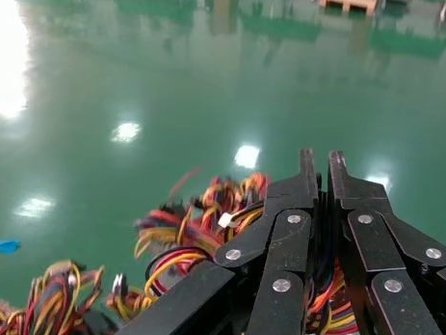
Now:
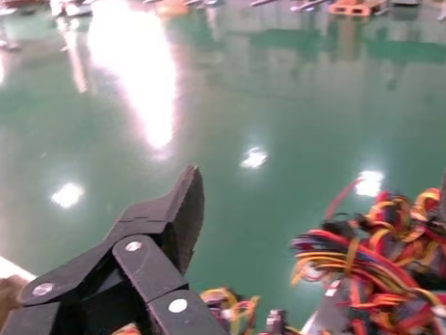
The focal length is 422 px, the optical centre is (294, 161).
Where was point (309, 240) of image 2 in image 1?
[149, 220]
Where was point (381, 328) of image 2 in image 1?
hidden
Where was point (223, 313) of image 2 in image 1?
[69, 280]
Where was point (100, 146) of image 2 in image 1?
out of view
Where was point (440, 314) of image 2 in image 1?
hidden
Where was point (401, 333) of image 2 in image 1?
hidden
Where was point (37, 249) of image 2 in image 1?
out of view
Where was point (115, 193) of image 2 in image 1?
out of view
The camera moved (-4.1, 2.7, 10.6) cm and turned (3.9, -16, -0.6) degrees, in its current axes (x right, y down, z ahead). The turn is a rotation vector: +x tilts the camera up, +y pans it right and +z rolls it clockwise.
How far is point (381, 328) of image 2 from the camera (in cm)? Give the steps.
Match in image 1: hidden, so can't triangulate
Estimated depth ≈ 29.6 cm
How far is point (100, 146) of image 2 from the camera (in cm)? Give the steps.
Match in image 1: out of view, so can't triangulate
Estimated depth ≈ 251.1 cm
